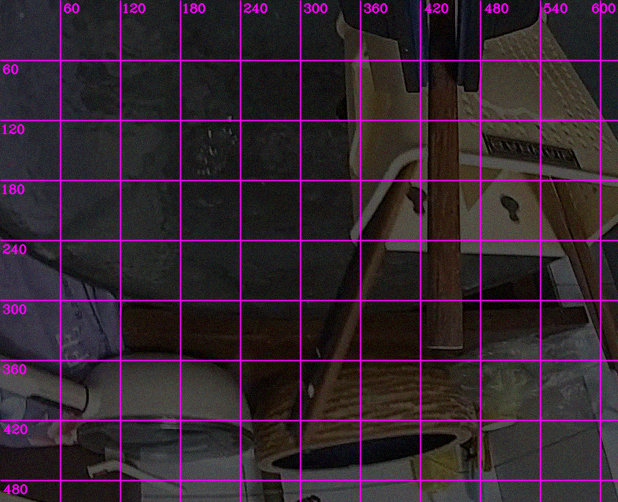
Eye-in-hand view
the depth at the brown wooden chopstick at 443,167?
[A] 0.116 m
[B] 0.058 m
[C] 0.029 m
[A] 0.116 m
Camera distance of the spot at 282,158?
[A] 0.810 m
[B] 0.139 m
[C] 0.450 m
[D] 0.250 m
[C] 0.450 m
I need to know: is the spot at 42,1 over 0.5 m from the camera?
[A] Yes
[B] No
[B] No
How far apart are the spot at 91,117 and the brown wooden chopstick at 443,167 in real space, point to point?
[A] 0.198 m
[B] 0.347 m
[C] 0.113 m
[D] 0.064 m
[B] 0.347 m
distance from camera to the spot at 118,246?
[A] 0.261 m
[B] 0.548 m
[B] 0.548 m
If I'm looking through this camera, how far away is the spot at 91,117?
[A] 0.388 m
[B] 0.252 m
[A] 0.388 m
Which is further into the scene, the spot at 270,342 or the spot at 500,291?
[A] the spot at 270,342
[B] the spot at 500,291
[B] the spot at 500,291
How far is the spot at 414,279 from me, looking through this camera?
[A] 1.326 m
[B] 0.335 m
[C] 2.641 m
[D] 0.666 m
[D] 0.666 m
